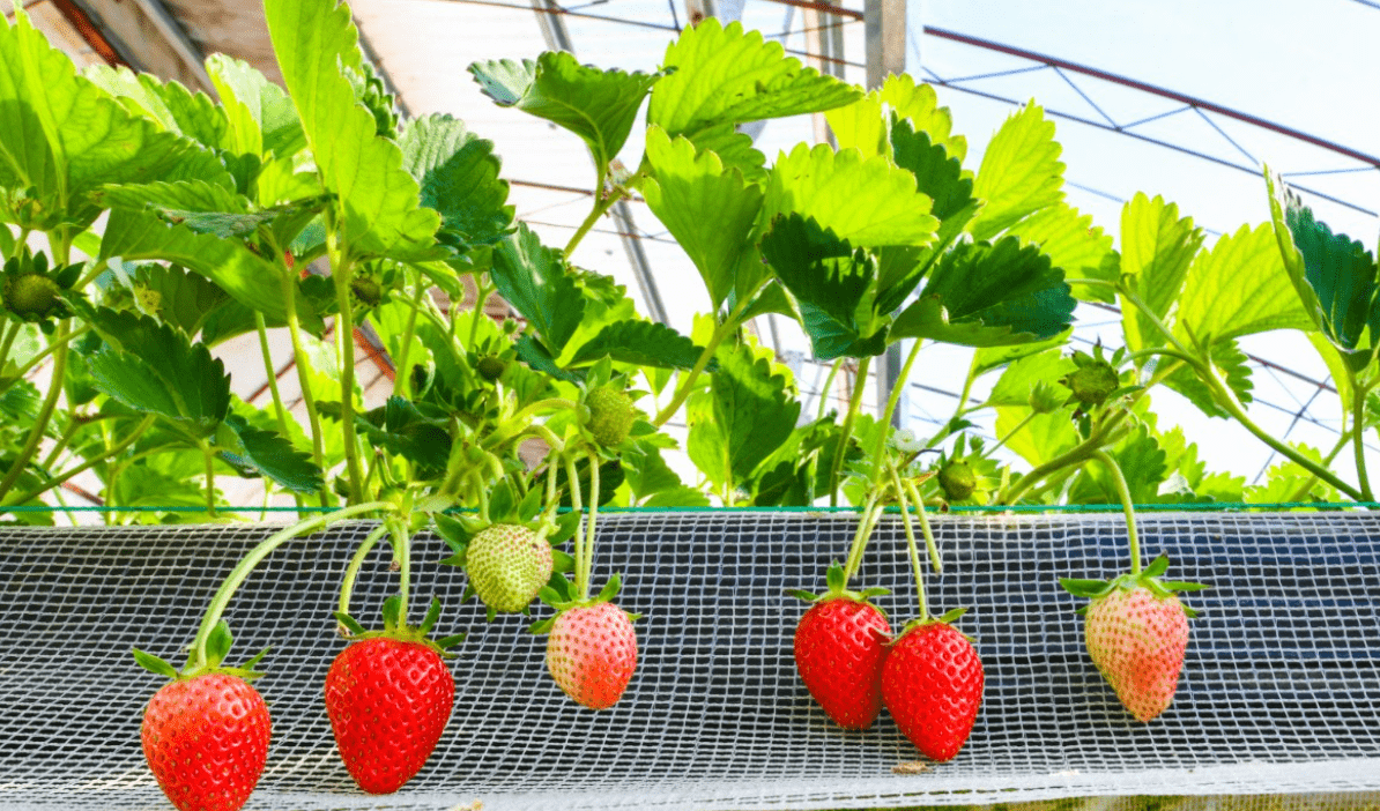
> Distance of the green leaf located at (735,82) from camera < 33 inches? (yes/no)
yes
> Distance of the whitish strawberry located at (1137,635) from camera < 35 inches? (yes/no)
yes
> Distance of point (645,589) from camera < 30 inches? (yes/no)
yes
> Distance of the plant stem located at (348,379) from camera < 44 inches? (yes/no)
yes
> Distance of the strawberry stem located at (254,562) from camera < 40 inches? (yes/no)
yes
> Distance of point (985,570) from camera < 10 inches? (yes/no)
no
